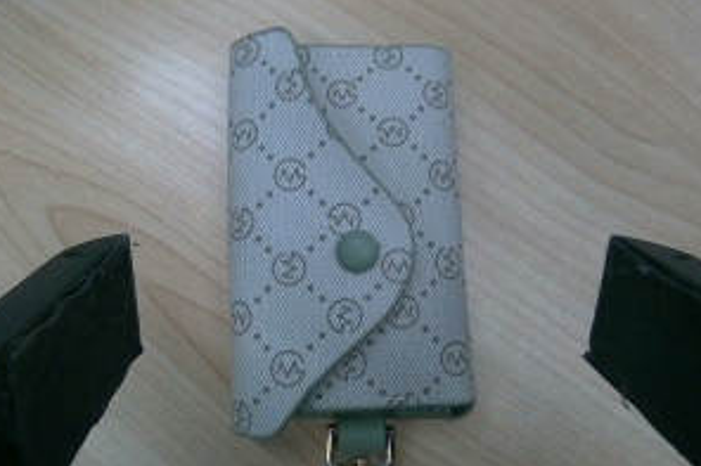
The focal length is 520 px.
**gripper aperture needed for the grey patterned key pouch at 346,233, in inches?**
2.4 in

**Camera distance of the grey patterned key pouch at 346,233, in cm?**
12.9 cm

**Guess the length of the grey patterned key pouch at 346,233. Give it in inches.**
4.0 in

